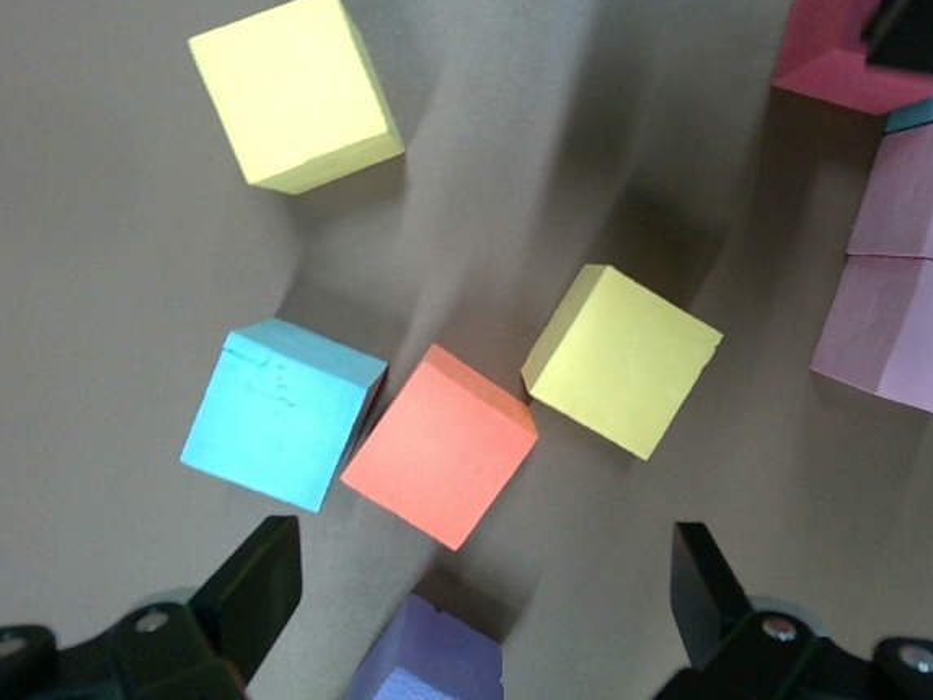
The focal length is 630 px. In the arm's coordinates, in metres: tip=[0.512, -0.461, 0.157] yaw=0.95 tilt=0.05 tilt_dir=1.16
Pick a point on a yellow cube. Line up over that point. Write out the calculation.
Yellow cube: at (622, 358)
Going straight down, the gripper lands at: (491, 442)
Offset right in the picture ≈ 0.057 m
Offset up in the picture ≈ 0.034 m
Picture right, in the arm's axes = (cos(yaw), sin(yaw)) = (cos(0.95), sin(0.95)) = (0.582, 0.813)
Picture up, in the arm's axes = (-sin(yaw), cos(yaw)) = (-0.813, 0.582)
Move = offset right × picture right + offset up × picture up = 0.057 × (0.582, 0.813) + 0.034 × (-0.813, 0.582) = (0.006, 0.066) m
Goal = tip + move = (0.512, -0.461) + (0.006, 0.066) = (0.518, -0.395) m
Length of the move = √(0.006² + 0.066²) = 0.066 m
Lined up already (within 0.02 m)? 0.066 ≥ 0.02, so no
